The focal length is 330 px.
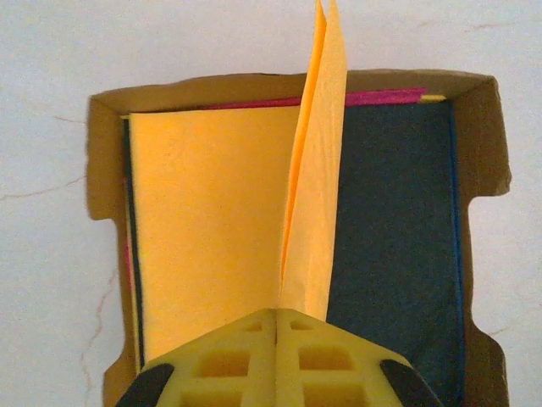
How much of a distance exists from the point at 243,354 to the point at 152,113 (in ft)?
0.549

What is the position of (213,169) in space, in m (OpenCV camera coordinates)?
(-0.035, -0.020, 0.201)

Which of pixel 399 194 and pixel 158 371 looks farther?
pixel 399 194

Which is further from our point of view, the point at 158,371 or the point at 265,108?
the point at 265,108

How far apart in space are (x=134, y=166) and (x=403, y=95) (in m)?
0.166

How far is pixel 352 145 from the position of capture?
0.667 feet

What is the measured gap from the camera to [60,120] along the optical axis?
0.215 metres

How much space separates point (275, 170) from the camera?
0.202m

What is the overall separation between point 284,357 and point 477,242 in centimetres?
21.6

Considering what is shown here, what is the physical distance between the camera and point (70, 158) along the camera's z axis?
0.710 feet

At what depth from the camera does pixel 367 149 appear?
20.4 centimetres

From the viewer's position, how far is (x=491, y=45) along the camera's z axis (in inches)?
8.86

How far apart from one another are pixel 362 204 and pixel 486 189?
0.068m

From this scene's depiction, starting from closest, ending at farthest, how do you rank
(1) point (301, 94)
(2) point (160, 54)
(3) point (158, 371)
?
1. (3) point (158, 371)
2. (1) point (301, 94)
3. (2) point (160, 54)

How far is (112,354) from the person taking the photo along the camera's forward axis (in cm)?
22.2

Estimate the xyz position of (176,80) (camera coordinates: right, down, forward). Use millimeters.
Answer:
(-62, -80, 217)

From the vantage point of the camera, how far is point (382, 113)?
0.202 metres
